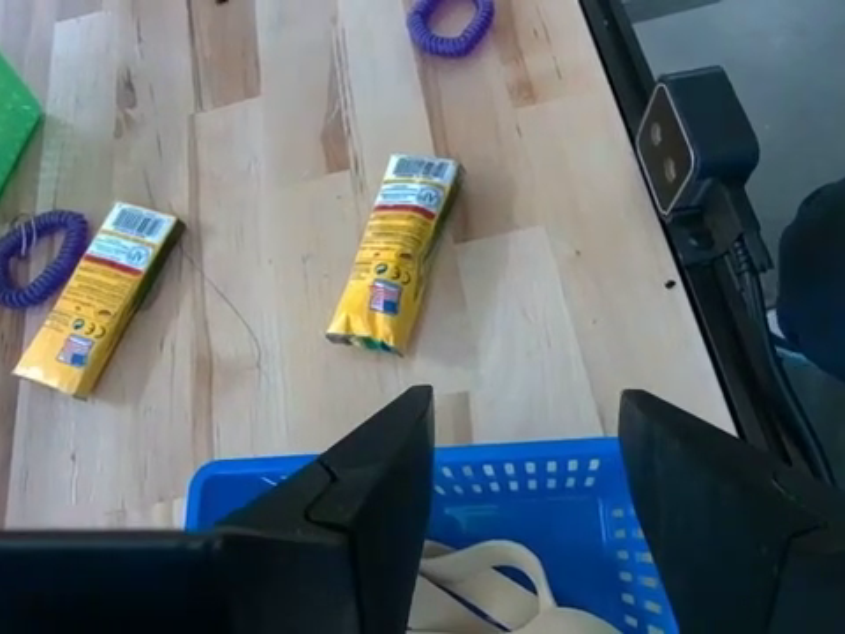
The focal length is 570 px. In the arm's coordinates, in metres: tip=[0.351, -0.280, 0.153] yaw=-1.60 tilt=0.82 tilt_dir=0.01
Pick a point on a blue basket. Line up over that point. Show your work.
Blue basket: pixel (536, 493)
Where the gripper would land: (514, 517)
Offset right in the image: about 0.008 m
Offset up in the image: about 0.007 m
Image right, in the arm's axes = (cos(yaw), sin(yaw)) = (cos(-1.60), sin(-1.60)) = (-0.029, -1.000)
Image up, in the arm's axes = (-sin(yaw), cos(yaw)) = (1.000, -0.029)
Move = offset right * image right + offset up * image up = 0.008 * (-0.029, -1.000) + 0.007 * (1.000, -0.029) = (0.007, -0.008) m
Goal = tip + move = (0.351, -0.280) + (0.007, -0.008) = (0.358, -0.288) m
Distance to move = sqrt(0.007^2 + (-0.008)^2) = 0.011 m
Lined up before the move (within 0.02 m)? 0.011 < 0.02, so yes
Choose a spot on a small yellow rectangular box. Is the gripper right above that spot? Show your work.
Small yellow rectangular box: pixel (64, 361)
Where the gripper would land: (514, 517)
Offset right in the image: about -0.202 m
Offset up in the image: about 0.067 m
Image right, in the arm's axes = (cos(yaw), sin(yaw)) = (cos(-1.60), sin(-1.60)) = (-0.029, -1.000)
Image up, in the arm's axes = (-sin(yaw), cos(yaw)) = (1.000, -0.029)
Move = offset right * image right + offset up * image up = -0.202 * (-0.029, -1.000) + 0.067 * (1.000, -0.029) = (0.073, 0.200) m
Goal = tip + move = (0.351, -0.280) + (0.073, 0.200) = (0.424, -0.080) m
Distance to move = sqrt(0.073^2 + 0.200^2) = 0.213 m
Lined up (within 0.02 m)? 0.213 >= 0.02, so no
